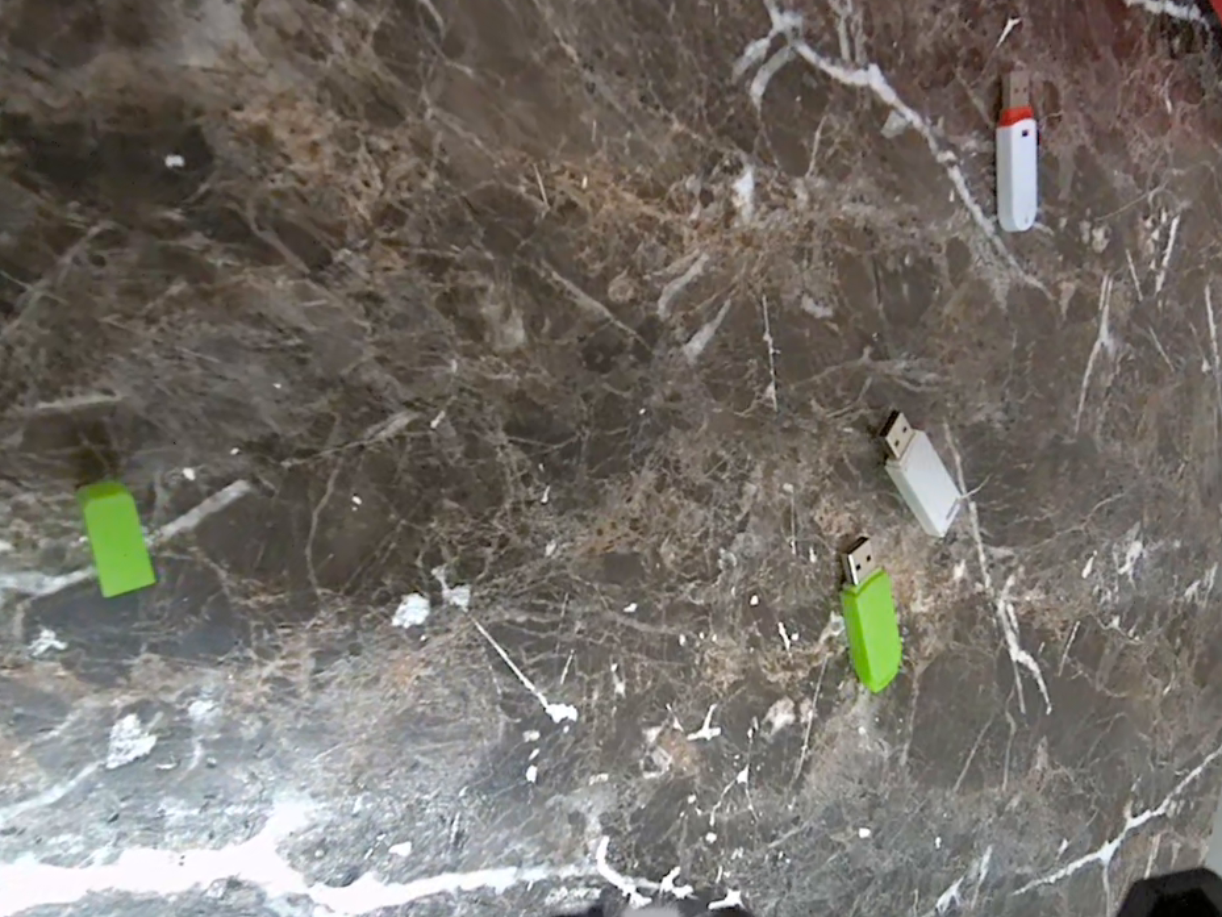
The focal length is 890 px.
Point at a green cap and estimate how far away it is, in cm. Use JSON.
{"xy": [117, 540], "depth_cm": 15.9}
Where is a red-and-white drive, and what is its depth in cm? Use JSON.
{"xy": [1014, 154], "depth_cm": 33.7}
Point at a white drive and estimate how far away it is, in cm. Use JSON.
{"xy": [920, 476], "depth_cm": 32.5}
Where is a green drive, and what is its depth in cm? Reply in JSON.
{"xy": [870, 621], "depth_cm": 31.7}
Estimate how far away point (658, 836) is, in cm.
27.6
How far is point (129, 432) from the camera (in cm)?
17.4
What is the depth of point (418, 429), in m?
0.211
